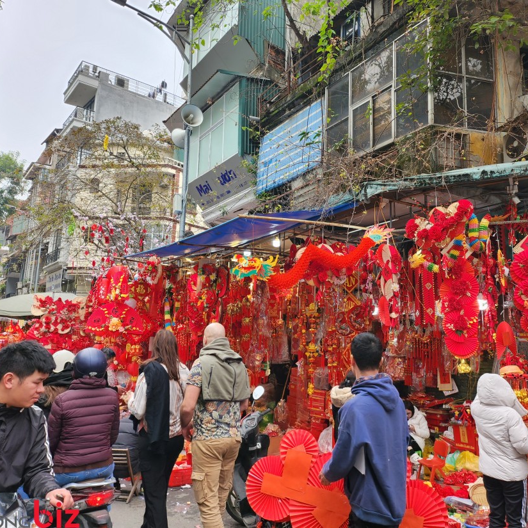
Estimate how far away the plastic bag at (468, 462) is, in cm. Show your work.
Opposite edges: (455, 461), (478, 461)
Real span ≈ 25.1 cm
Span in pixels = 478 - 455 = 23 px
Focal length ≈ 440 px
Depth = focal length * real span / span in pixels = 440 * 25.1 / 23 = 480.2 cm
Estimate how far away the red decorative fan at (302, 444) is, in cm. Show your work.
Opposite edges: (279, 446), (318, 446)
Real span ≈ 30.4 cm
Span in pixels = 318 - 279 = 39 px
Depth = focal length * real span / span in pixels = 440 * 30.4 / 39 = 343.0 cm
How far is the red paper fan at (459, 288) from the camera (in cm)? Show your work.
Opposite edges: (439, 288), (479, 288)
Real span ≈ 35.0 cm
Span in pixels = 479 - 439 = 40 px
Depth = focal length * real span / span in pixels = 440 * 35.0 / 40 = 385.0 cm
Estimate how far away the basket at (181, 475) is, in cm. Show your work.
Opposite edges: (169, 481), (191, 481)
Real span ≈ 27.6 cm
Span in pixels = 191 - 169 = 22 px
Depth = focal length * real span / span in pixels = 440 * 27.6 / 22 = 552.0 cm
